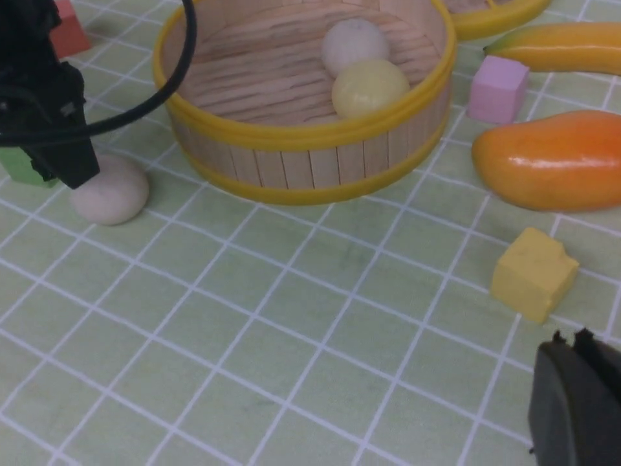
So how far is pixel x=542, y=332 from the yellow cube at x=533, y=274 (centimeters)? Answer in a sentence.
They're about 3.9 cm apart.
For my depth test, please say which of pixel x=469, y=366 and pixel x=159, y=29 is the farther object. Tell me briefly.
Pixel x=159, y=29, I'd say.
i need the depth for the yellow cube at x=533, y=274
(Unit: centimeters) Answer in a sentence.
It's 32.4 cm away.
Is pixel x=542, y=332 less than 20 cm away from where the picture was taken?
No
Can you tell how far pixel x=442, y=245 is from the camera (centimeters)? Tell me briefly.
Depth: 38.4 cm.
